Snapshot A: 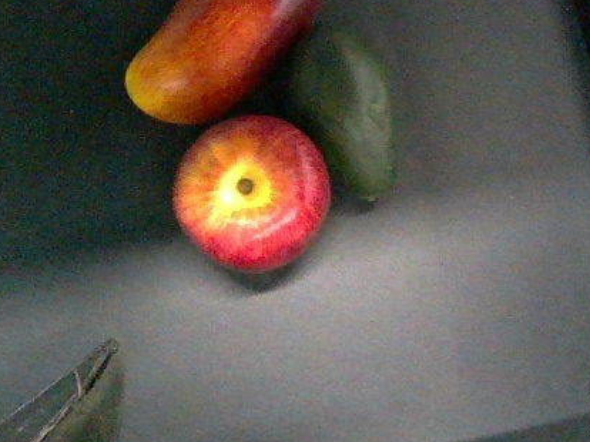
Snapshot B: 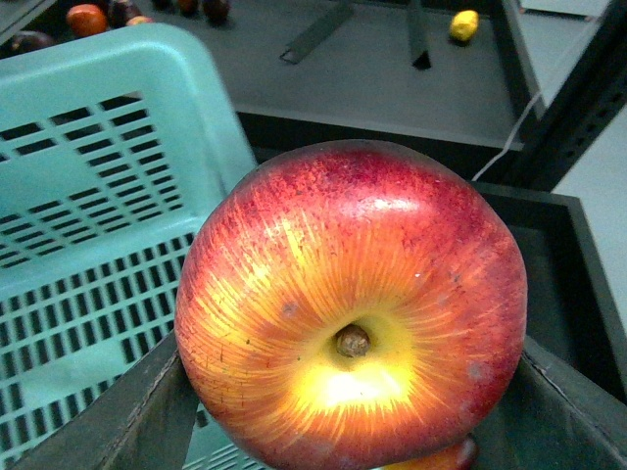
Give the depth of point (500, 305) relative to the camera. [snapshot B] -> It's roughly 6.9 cm from the lens.
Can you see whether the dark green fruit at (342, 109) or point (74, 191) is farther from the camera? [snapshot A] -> I'd go with point (74, 191).
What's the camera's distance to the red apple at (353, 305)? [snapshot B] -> 6.7 cm or so.
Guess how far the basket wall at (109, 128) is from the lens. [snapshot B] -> The basket wall at (109, 128) sits about 26.8 cm away.
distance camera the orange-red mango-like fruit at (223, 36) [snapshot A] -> The camera is 28.2 cm from the orange-red mango-like fruit at (223, 36).
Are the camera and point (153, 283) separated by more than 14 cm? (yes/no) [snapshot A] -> Yes.
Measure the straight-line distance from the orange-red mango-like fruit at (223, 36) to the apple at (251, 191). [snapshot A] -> approx 8.4 cm
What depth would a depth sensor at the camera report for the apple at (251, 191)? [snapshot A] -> 25.5 cm or so.
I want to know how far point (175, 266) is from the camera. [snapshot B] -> 38.0 cm from the camera.
